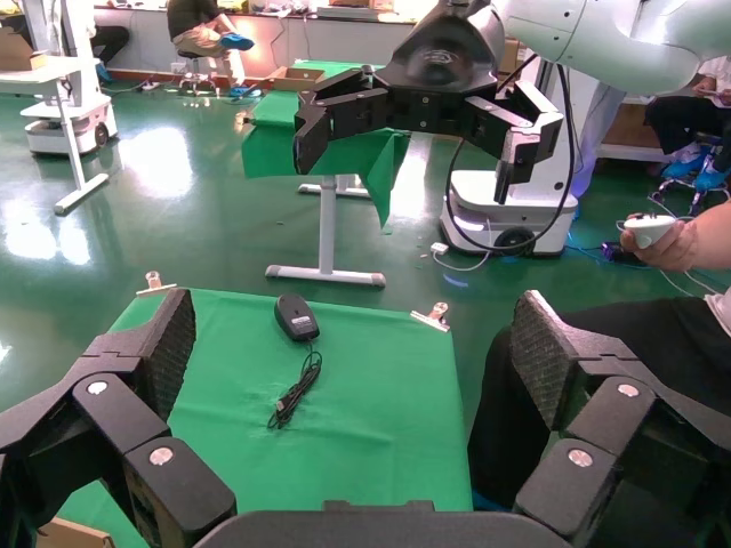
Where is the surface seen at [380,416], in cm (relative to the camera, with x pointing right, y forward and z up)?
(2.2, 76.9, -22.0)

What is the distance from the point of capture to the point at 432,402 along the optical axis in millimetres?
808

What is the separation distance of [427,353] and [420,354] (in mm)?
13

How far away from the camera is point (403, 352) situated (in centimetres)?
90.3

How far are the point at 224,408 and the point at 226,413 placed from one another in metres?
0.012

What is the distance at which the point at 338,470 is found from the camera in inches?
26.64

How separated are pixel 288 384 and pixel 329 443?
13.2 cm

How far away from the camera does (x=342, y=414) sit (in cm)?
76.1

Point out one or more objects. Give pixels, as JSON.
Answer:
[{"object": "mouse", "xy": [295, 319]}]

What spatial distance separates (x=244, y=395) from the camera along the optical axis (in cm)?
76.7

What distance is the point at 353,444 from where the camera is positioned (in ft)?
2.353

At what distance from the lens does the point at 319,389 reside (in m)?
0.798

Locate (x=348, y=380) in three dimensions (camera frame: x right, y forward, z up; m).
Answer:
(-0.029, 0.826, -0.178)

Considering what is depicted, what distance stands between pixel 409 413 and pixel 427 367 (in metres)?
0.116

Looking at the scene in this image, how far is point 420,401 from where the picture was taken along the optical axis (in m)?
0.807
